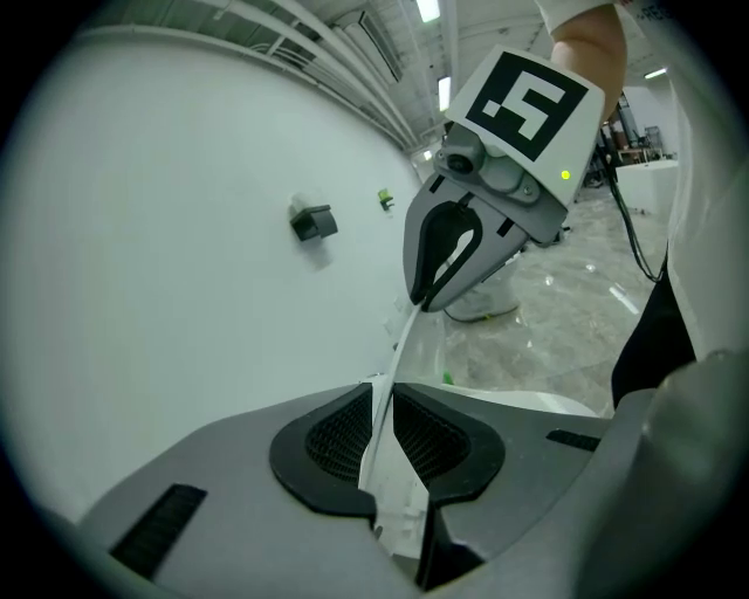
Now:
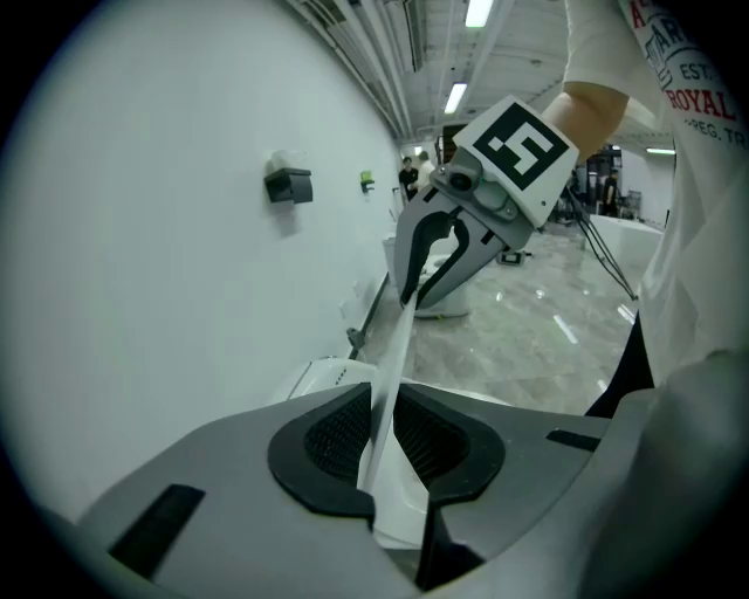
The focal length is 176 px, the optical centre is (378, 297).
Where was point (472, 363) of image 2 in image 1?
[529, 359]
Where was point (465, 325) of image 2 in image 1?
[516, 320]
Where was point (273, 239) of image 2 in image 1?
[306, 273]
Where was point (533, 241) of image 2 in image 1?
[569, 213]
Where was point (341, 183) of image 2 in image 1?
[361, 208]
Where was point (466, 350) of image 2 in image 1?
[521, 346]
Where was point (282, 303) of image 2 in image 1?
[328, 330]
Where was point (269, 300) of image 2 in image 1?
[315, 329]
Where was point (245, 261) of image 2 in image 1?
[288, 298]
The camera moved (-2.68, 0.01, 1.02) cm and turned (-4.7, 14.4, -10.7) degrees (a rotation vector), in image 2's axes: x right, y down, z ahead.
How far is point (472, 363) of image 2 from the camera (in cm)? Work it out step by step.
Match in image 1: (529, 359)
Lens distortion: too large to triangulate
Estimated depth ≈ 95.5 cm
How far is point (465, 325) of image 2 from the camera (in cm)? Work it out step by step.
Match in image 1: (516, 320)
Lens distortion: too large to triangulate
Estimated depth ≈ 124.2 cm
